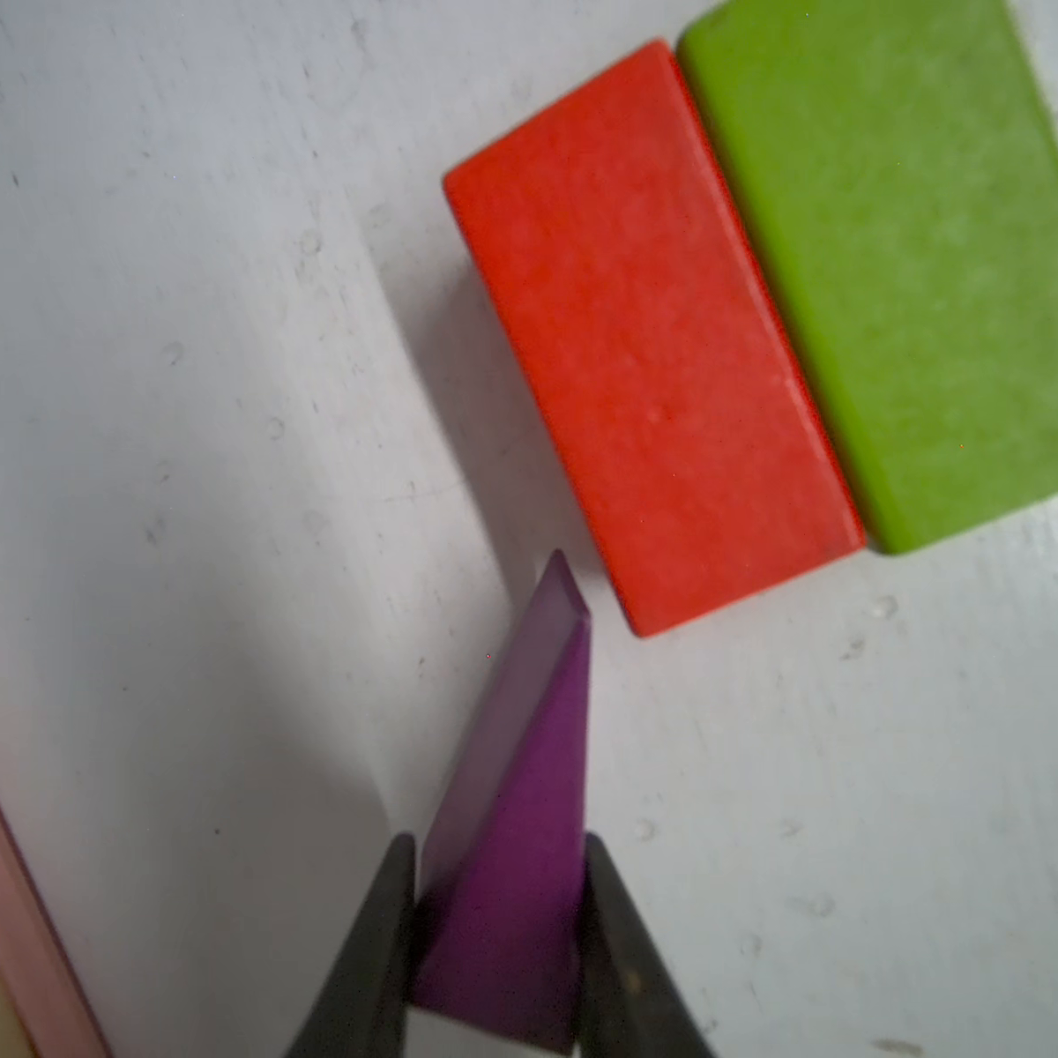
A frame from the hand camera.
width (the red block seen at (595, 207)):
1 in.
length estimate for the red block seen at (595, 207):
2 in.
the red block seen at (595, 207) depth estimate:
3 in.
